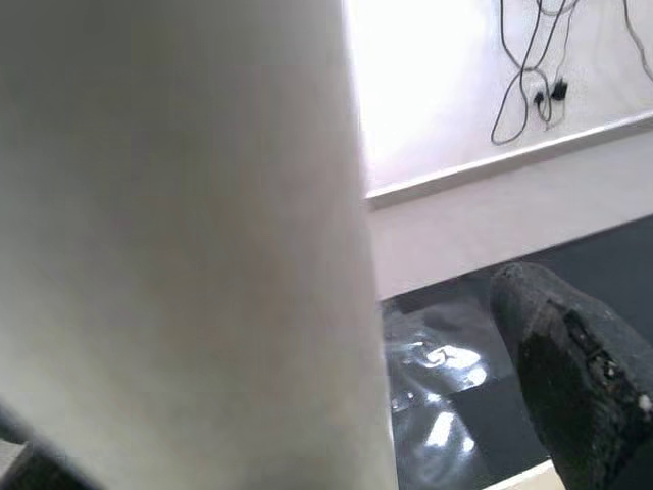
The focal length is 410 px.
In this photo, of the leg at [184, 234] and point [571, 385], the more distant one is point [571, 385].
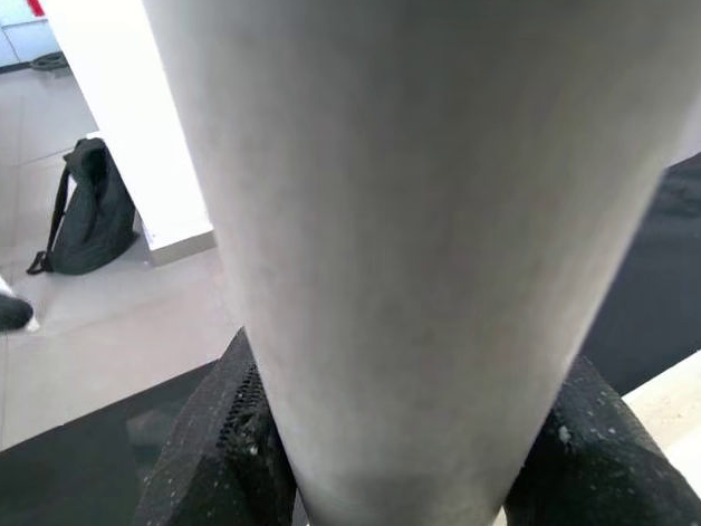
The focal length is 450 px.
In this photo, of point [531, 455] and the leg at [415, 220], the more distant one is point [531, 455].
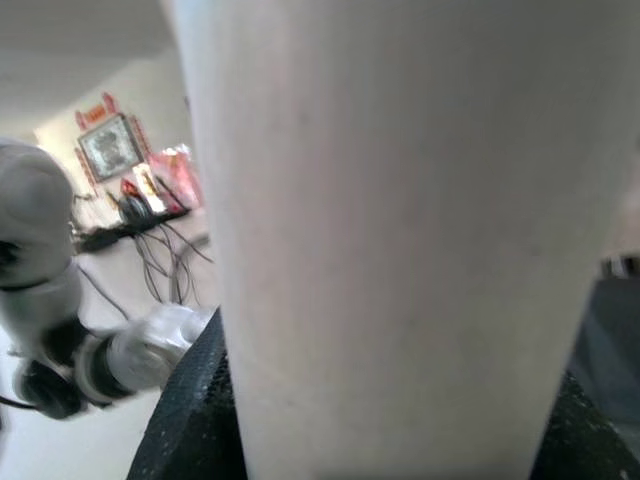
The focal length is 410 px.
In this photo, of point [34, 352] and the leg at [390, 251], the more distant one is point [34, 352].
